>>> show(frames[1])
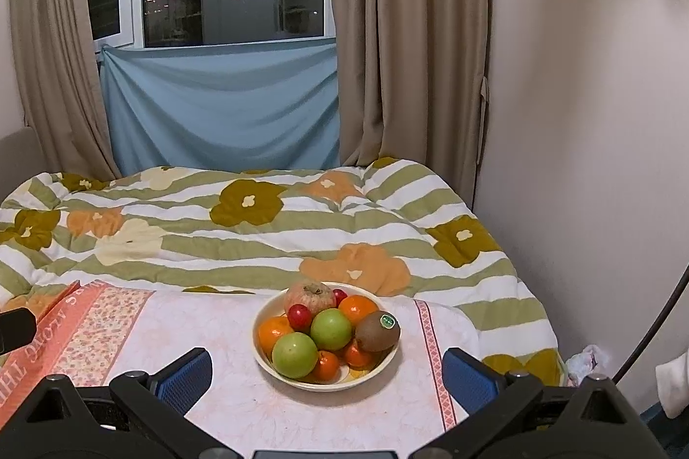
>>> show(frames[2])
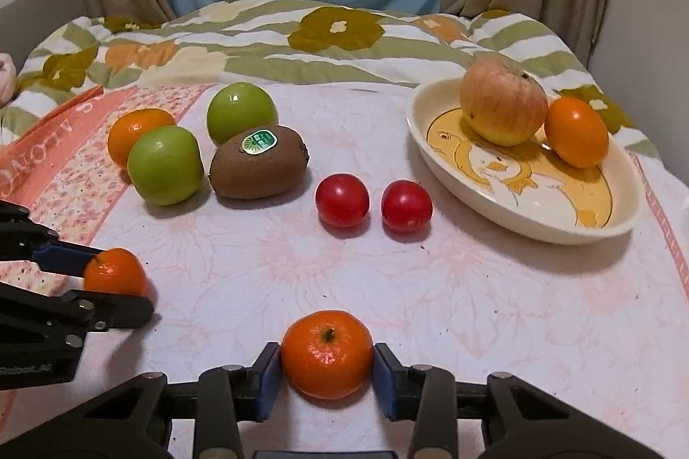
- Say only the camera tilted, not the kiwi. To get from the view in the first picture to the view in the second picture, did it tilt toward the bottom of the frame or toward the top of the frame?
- toward the bottom of the frame
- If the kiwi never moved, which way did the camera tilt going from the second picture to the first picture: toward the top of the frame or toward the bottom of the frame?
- toward the top of the frame
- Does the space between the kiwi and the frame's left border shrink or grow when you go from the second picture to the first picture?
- grow
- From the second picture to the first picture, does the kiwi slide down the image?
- yes
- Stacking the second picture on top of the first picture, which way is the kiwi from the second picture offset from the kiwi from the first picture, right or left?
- left
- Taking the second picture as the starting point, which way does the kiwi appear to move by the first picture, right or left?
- right
